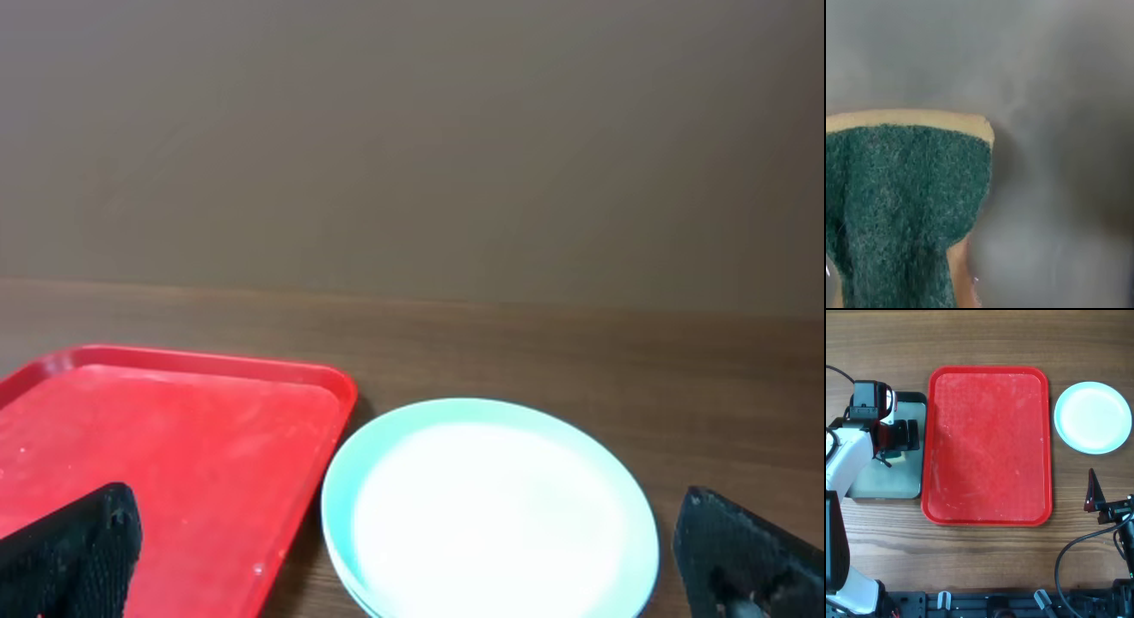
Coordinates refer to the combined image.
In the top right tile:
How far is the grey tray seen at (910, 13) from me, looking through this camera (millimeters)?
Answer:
120 millimeters
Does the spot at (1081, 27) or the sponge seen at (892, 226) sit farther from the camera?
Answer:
the spot at (1081, 27)
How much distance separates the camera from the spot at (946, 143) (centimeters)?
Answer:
11 centimeters
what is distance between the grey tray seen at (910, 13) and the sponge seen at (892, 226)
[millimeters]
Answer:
63 millimeters
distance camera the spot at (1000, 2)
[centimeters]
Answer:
12 centimeters
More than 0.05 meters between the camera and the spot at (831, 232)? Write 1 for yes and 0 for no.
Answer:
1
